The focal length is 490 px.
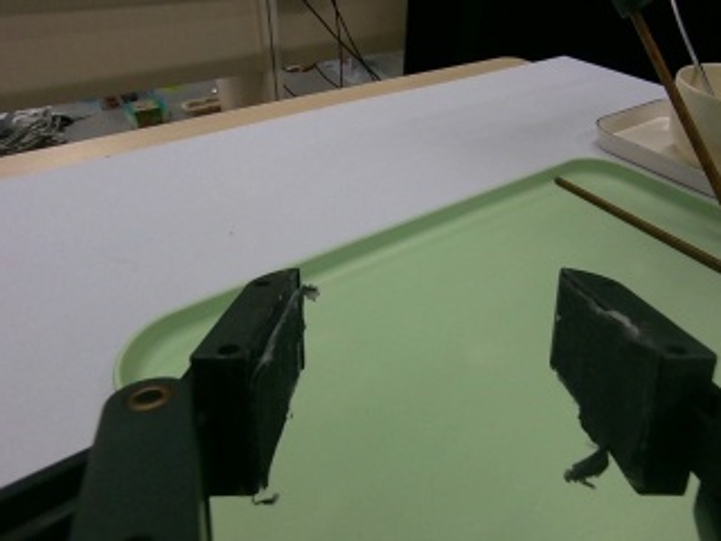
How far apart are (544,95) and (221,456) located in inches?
22.12

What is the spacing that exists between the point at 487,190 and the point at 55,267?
275mm

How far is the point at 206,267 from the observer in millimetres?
293

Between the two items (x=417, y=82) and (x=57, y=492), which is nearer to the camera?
(x=57, y=492)

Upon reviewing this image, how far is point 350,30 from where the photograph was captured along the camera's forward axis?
5.363ft

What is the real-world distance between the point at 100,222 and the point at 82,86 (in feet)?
4.156

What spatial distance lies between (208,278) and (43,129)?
199.8 cm

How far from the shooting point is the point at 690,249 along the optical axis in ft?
0.976

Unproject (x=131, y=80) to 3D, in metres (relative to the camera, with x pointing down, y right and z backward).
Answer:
(-0.537, -0.642, -1.415)

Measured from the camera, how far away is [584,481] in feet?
0.605

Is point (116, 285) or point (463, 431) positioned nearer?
point (463, 431)

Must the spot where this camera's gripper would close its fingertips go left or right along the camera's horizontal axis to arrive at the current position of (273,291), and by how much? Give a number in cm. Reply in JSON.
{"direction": "left", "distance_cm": 3.3}

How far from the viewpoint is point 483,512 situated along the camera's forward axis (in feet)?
0.579

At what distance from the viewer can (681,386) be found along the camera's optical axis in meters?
0.066

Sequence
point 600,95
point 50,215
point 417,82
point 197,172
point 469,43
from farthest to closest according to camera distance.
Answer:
point 469,43, point 417,82, point 600,95, point 197,172, point 50,215

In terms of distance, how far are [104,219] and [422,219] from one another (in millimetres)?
208

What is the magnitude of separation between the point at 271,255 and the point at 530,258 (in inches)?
6.25

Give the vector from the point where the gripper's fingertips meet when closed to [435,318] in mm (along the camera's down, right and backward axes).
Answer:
(18, 23, -141)

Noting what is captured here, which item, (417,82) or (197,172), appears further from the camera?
(417,82)

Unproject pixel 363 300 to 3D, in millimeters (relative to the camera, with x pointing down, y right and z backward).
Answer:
(16, 2, -265)

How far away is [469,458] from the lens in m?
0.193

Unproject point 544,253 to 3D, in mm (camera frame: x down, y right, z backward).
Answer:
(-11, 115, -299)

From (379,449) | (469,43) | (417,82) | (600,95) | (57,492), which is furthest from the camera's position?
(469,43)

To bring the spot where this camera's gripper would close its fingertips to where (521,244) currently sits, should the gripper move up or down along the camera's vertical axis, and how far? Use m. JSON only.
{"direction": "up", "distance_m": 0.024}

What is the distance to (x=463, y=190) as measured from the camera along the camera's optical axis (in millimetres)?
365

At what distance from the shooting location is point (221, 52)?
1509 millimetres

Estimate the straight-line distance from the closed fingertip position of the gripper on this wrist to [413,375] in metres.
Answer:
0.121
